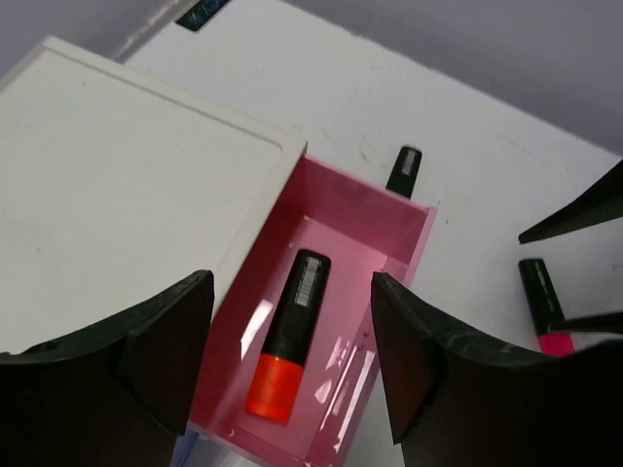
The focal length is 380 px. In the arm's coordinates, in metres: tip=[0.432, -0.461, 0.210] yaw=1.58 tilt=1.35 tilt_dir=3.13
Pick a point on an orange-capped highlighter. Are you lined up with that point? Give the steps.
Orange-capped highlighter: pixel (271, 396)
Spot straight below the gripper: (281, 330)
Gap right in the image: about -0.005 m
Gap up in the image: about -0.037 m
Image right, in the arm's axes = (cos(yaw), sin(yaw)) = (cos(1.58), sin(1.58)) = (-0.009, 1.000)
Image up, in the arm's axes = (-sin(yaw), cos(yaw)) = (-1.000, -0.009)
Move = gap right * image right + gap up * image up = -0.005 * (-0.009, 1.000) + (-0.037) * (-1.000, -0.009) = (0.037, -0.005) m
New position = tip + move = (0.432, -0.461) + (0.037, -0.005) = (0.469, -0.466) m
Distance to move = sqrt(0.037^2 + (-0.005)^2) = 0.037 m
Lined up (within 0.02 m)? 0.037 >= 0.02, so no
